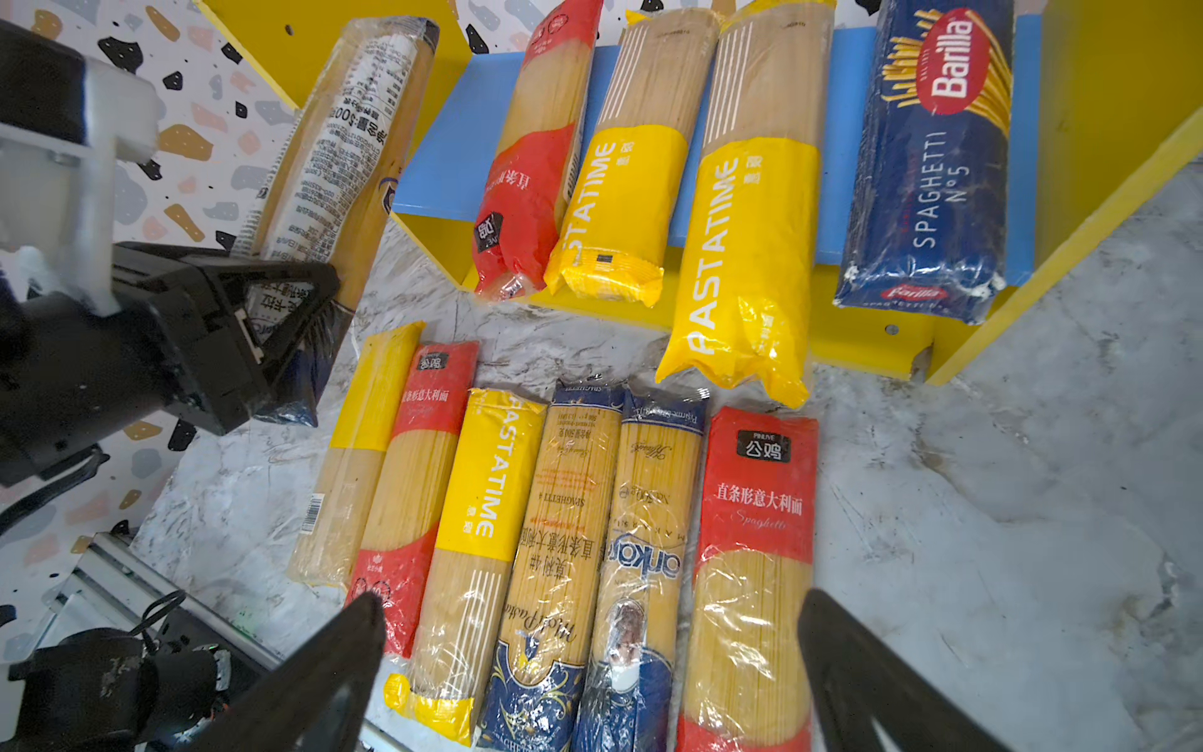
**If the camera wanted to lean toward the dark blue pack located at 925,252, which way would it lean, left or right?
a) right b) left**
a) right

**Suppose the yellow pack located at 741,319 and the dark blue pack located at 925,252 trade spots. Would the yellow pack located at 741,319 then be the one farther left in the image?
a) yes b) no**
b) no

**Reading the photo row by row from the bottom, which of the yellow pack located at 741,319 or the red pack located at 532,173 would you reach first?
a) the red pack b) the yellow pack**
b) the yellow pack

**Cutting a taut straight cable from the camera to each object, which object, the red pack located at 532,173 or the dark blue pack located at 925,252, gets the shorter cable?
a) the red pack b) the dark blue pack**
b) the dark blue pack

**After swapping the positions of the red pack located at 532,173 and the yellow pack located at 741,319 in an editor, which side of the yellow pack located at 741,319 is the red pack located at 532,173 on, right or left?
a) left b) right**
b) right

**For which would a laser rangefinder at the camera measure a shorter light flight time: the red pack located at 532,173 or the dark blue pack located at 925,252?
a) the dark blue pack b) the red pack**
a) the dark blue pack

